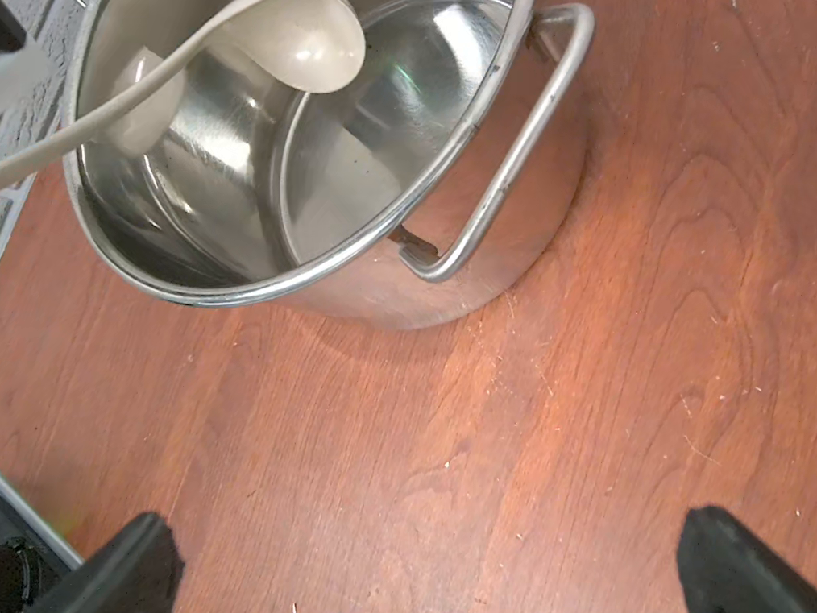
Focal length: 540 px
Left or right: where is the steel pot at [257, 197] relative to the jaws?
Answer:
Left
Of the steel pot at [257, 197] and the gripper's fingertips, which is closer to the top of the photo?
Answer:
The steel pot at [257, 197]
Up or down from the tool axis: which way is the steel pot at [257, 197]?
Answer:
Down
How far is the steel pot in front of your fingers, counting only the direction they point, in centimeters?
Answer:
Approx. 31.6 centimeters
